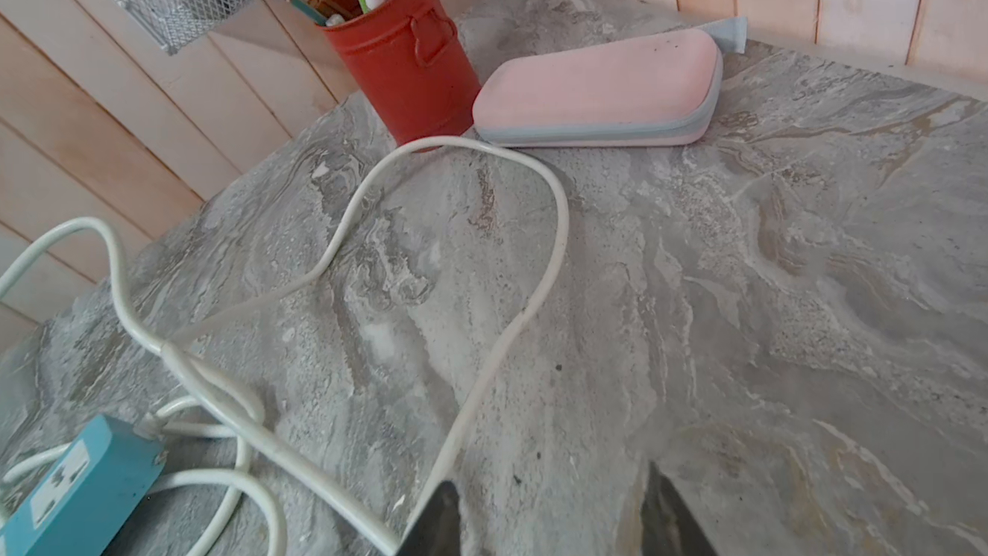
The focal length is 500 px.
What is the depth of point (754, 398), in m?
0.22
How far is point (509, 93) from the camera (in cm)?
36.7
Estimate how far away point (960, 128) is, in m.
0.26
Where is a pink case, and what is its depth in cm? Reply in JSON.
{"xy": [632, 90], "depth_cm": 31.5}
